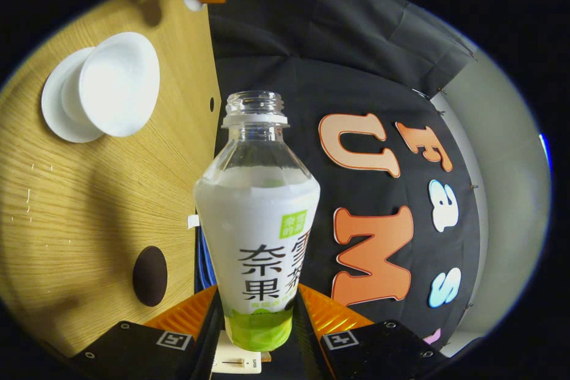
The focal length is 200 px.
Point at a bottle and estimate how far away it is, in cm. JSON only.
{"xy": [256, 187], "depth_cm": 7.2}
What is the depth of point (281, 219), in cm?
7.4
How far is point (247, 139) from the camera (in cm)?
8.3
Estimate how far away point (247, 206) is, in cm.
7.1
